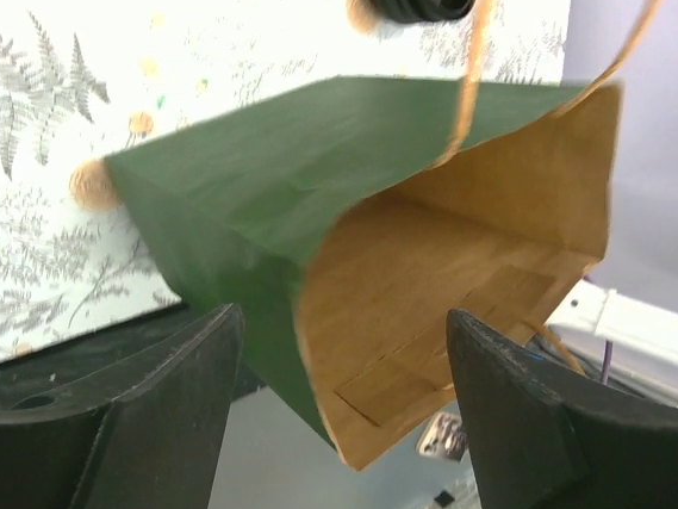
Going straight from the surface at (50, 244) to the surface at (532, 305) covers 13.4 inches.
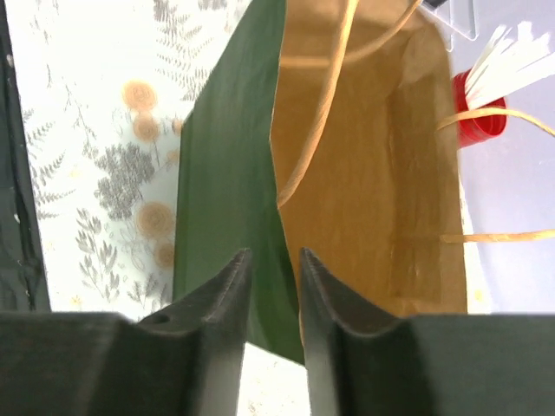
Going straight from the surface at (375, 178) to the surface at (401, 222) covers 1.7 inches.
